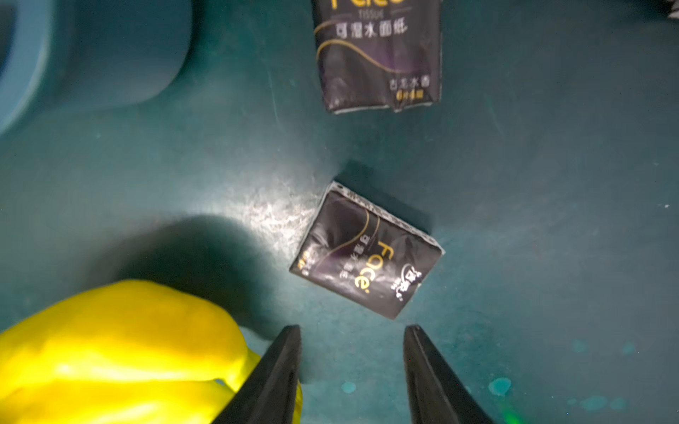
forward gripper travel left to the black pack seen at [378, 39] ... 4.2 centimeters
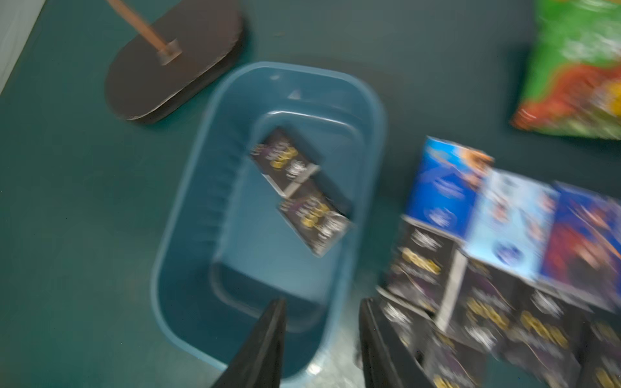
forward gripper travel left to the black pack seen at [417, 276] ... 8.0 centimeters
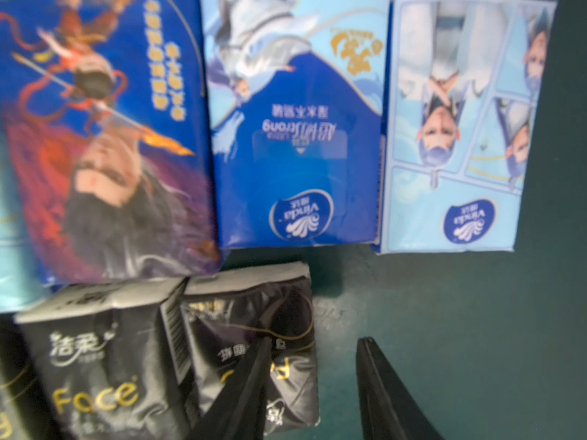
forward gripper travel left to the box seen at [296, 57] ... 1.7 centimeters
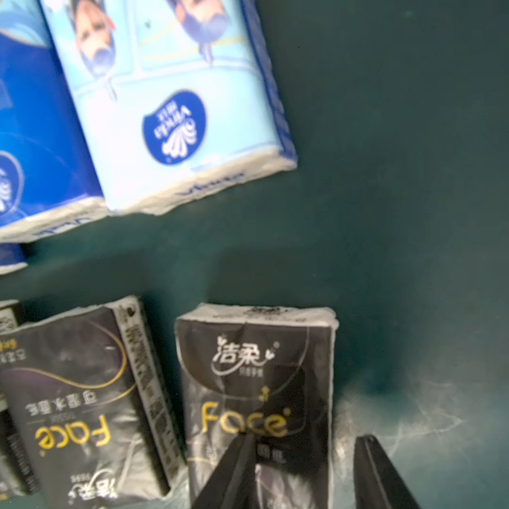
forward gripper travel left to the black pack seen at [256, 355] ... 1.0 centimeters
